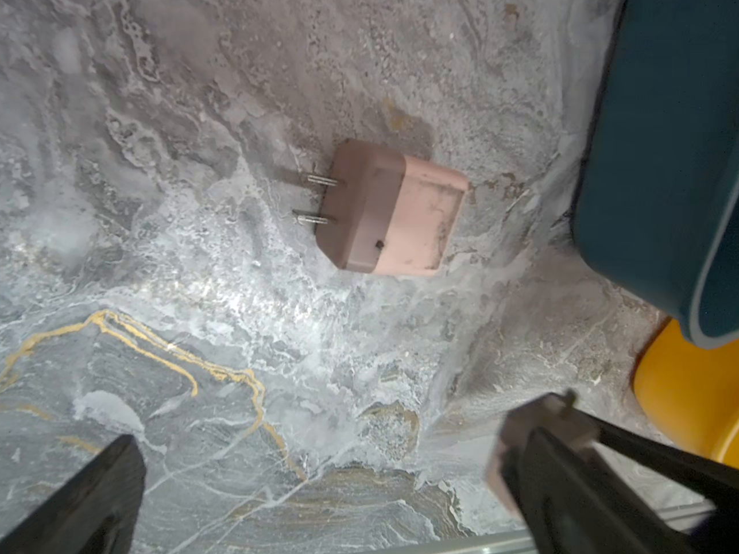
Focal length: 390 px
Q: Relative to my fingertips, how far to the side is the yellow tray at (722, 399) in cm?
A: 25.1 right
Q: Is the yellow tray still farther away than 24 centimetres along the line the tool tip is pointing?
A: no
